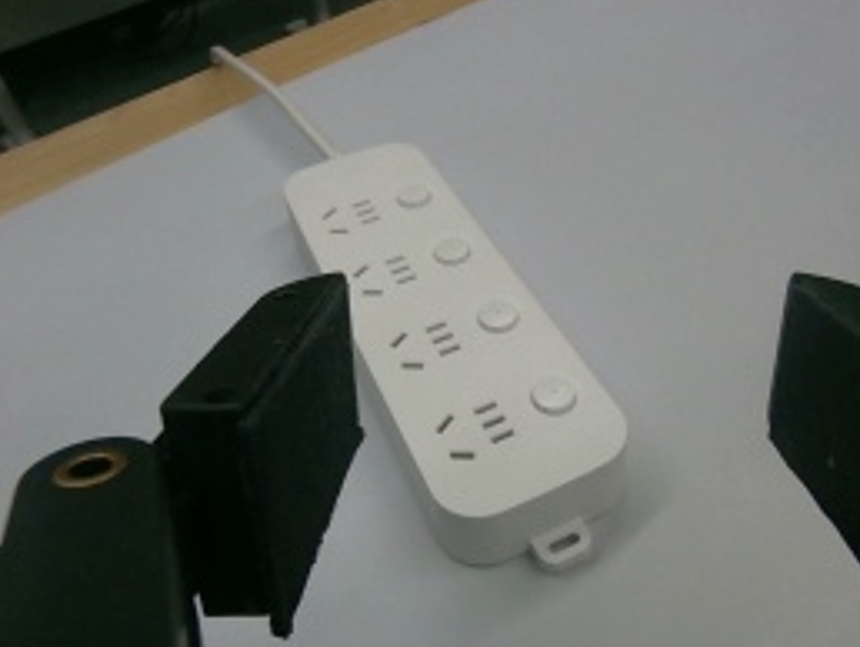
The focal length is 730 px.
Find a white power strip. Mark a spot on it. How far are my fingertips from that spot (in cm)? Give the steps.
Where the fingertips would meet: at (581, 370), depth: about 11.2 cm
White power strip: at (498, 405), depth: about 24.5 cm
Ahead = object depth - fingertip depth = 24.5 - 11.2 = 13.3 cm
Right of the fingertips: about -1.6 cm
Down from the fingertips: about 1.4 cm
Total distance = sqrt(ahead^2 + right^2 + down^2) = sqrt(13.3^2 + (-1.6)^2 + 1.4^2) = 13.5 cm
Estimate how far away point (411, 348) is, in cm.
26.3
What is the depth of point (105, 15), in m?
1.518
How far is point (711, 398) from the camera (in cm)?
28.2
